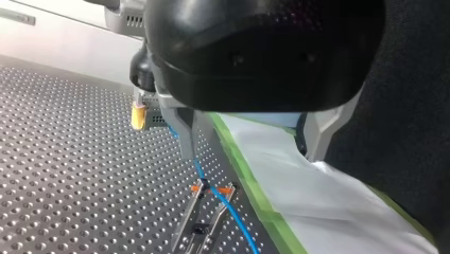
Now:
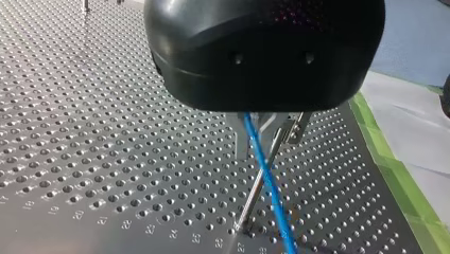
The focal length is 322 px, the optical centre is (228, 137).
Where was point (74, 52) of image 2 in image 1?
out of view
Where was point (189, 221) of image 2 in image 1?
out of view
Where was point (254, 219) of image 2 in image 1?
out of view
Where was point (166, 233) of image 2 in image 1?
out of view
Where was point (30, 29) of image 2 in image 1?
out of view
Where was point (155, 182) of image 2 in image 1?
out of view
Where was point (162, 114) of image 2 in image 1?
[38, 210]
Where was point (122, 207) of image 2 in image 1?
out of view
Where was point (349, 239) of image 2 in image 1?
out of view
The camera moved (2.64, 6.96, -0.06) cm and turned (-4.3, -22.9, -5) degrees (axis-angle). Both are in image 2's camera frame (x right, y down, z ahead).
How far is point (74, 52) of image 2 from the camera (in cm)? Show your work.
In image 1: out of view, so can't triangulate
Depth by eye ≈ 50.2 cm
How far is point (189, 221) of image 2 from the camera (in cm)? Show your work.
In image 1: out of view, so can't triangulate
Depth by eye ≈ 29.2 cm
